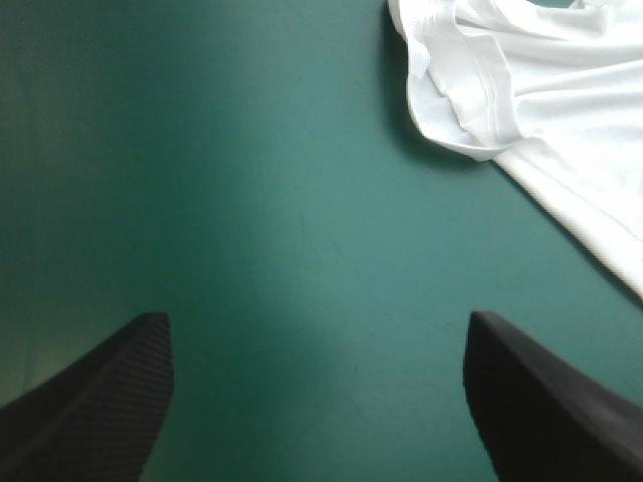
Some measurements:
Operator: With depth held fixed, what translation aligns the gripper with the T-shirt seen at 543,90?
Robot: right 0.177 m / up 0.025 m
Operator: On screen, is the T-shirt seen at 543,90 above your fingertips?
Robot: yes
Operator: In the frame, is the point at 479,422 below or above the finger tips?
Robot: below
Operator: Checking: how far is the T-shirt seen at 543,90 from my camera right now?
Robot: 0.392 m
